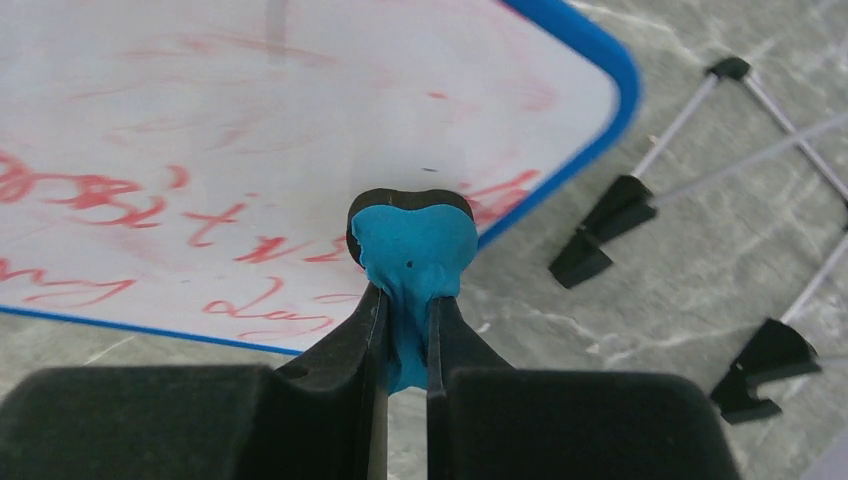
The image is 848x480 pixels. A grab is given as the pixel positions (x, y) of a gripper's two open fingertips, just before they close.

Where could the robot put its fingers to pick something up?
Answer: [[701, 389], [748, 424]]

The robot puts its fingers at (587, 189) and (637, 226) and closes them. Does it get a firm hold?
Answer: Yes

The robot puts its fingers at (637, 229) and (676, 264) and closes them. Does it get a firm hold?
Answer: No

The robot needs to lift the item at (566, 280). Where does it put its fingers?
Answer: [[572, 214], [615, 249]]

